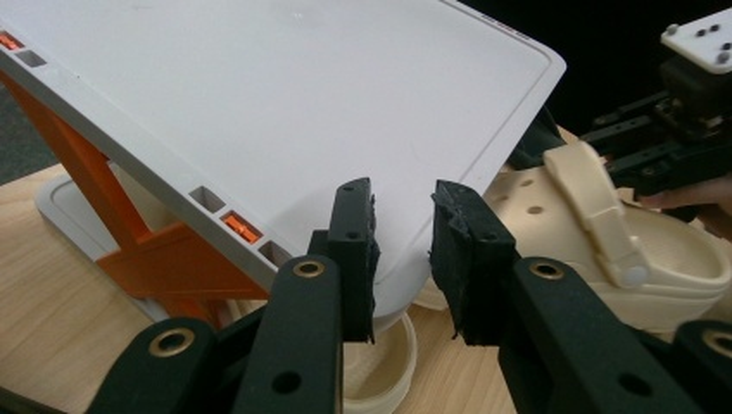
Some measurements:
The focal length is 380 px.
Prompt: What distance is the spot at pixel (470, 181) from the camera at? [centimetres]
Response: 13.0

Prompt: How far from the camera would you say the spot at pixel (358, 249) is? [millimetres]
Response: 75

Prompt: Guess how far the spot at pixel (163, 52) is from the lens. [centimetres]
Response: 14.6

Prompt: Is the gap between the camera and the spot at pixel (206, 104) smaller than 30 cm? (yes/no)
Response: Yes.

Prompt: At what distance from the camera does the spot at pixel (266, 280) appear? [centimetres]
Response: 9.2

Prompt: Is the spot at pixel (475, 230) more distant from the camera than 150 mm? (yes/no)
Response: No.

